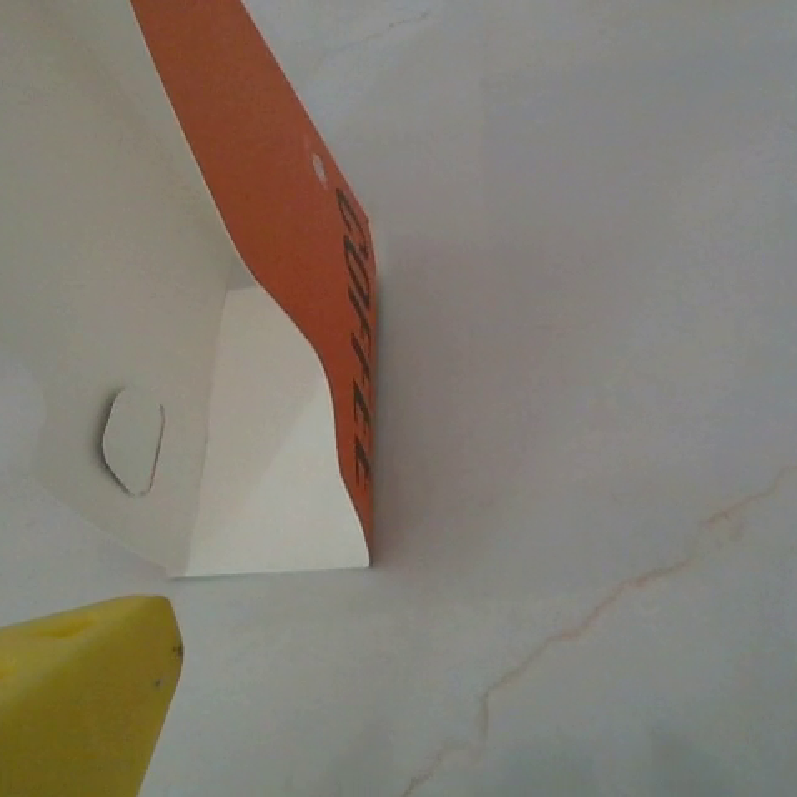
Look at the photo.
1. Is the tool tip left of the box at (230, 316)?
Nope
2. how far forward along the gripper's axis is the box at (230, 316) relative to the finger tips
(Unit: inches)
Approximately 5.5 in.
